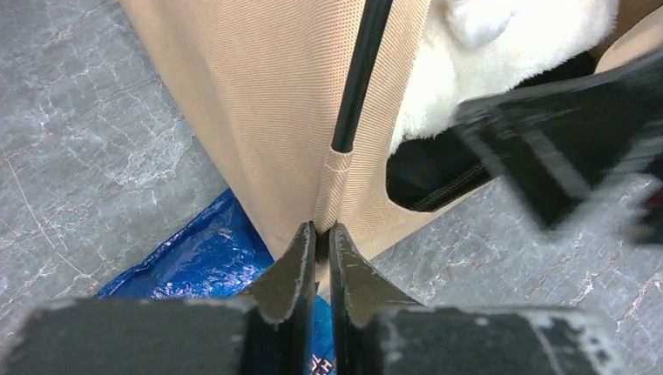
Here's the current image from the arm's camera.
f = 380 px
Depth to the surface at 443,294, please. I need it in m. About 0.304 m.
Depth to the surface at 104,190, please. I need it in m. About 0.292 m.
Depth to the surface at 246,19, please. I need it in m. About 0.152 m.
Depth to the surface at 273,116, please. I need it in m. About 0.161 m.
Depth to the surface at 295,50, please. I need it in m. About 0.133 m.
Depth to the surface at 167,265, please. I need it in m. About 0.261 m.
